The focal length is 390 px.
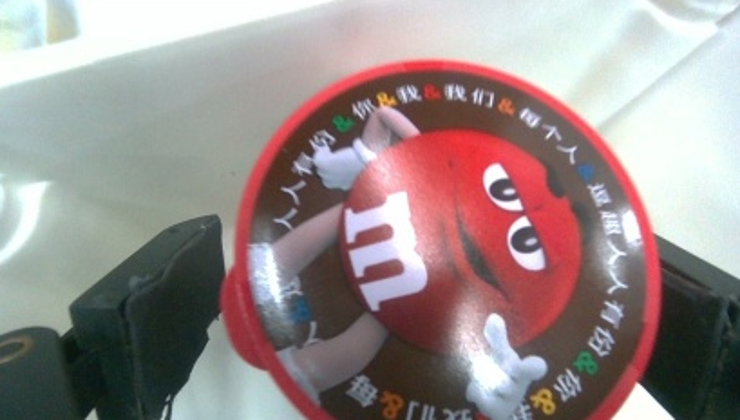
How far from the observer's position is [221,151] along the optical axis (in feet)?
0.29

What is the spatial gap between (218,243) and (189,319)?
1.7 cm

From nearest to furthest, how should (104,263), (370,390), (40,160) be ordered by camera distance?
(370,390) → (40,160) → (104,263)

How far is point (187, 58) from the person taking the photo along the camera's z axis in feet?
0.21

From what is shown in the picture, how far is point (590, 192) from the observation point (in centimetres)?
6.2

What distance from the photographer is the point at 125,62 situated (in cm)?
6.1

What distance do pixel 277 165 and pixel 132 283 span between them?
0.097 ft

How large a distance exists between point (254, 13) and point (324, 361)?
55 mm

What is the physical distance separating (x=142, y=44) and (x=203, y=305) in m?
0.05

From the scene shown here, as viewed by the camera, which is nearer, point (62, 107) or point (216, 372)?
point (62, 107)

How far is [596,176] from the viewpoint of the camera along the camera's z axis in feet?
0.21

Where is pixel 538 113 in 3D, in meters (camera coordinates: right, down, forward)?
(0.028, -0.016, 0.067)

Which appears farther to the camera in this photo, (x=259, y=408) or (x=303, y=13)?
(x=259, y=408)

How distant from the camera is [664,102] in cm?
12.0

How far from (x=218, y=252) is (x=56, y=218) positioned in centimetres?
3.4

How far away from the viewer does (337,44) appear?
7.5cm

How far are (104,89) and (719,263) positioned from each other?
163mm

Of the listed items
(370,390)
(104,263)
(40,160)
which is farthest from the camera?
(104,263)

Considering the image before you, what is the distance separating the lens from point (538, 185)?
0.06m

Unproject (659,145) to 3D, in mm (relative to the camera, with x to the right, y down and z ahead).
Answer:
(92, -20, 125)

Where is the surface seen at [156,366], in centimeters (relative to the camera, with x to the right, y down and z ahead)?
(-3.5, 2.6, 6.3)

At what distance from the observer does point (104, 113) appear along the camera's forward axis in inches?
2.67
